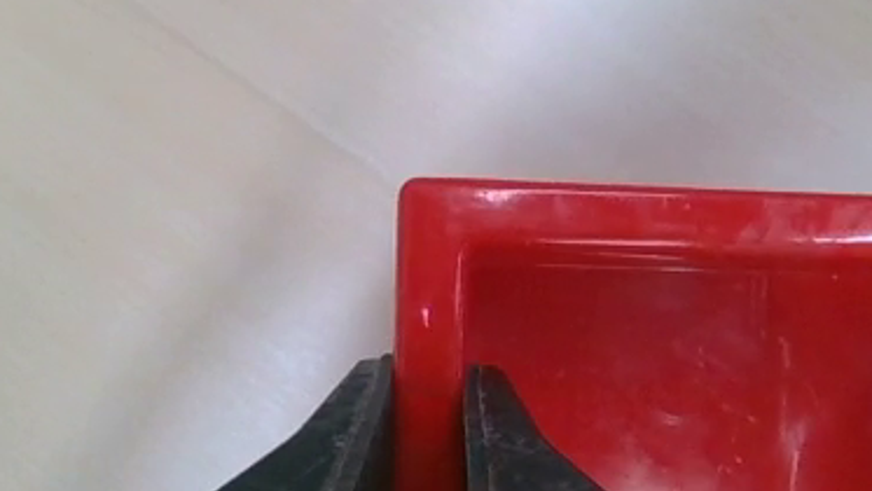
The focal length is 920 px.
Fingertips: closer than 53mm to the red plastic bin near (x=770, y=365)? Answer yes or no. no
